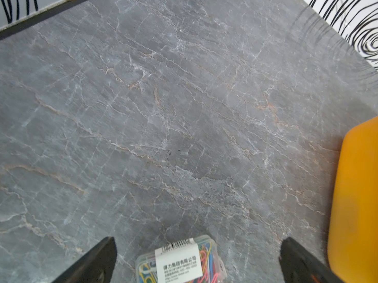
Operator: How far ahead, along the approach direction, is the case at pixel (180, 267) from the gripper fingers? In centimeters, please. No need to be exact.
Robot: 2
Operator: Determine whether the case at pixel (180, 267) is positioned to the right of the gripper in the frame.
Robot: No.
